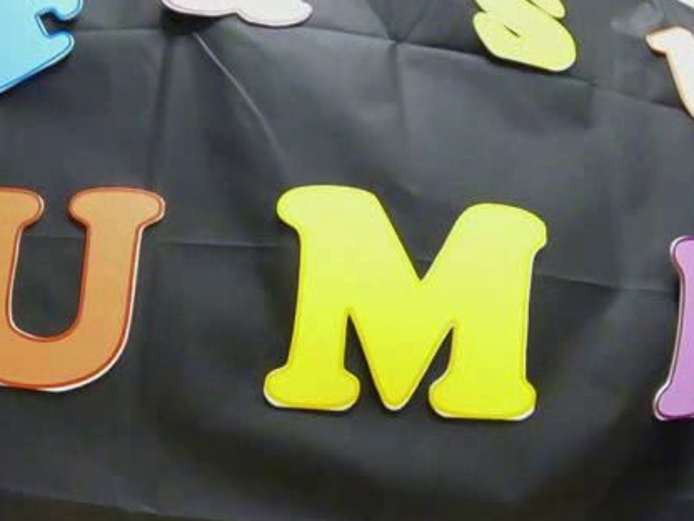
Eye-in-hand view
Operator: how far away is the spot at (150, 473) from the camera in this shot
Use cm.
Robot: 52.6 cm
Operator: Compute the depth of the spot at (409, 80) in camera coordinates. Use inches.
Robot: 27.6 in
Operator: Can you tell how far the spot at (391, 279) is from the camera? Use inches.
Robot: 24.9 in
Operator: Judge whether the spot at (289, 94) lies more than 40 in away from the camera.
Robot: no
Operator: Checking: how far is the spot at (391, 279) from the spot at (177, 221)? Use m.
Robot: 0.264 m
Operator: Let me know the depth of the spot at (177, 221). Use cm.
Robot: 61.6 cm
